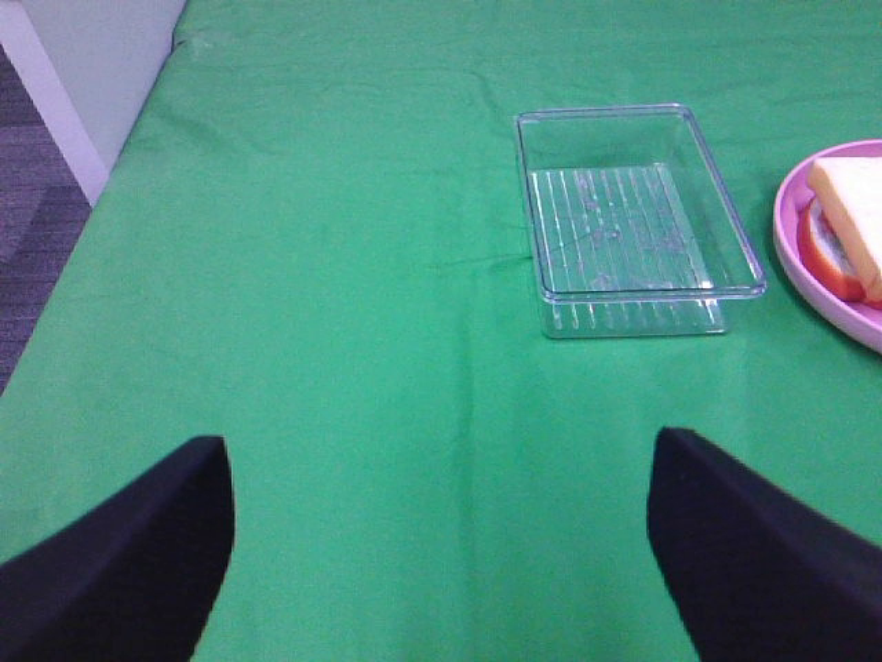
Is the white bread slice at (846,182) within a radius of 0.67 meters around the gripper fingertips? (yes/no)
Yes.
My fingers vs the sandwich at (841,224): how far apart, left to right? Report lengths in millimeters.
267 millimeters right.
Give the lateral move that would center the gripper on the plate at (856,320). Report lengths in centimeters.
26 centimeters right.
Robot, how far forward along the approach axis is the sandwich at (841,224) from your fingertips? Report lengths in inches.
13 inches.
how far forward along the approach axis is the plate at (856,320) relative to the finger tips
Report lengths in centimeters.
28 centimeters.
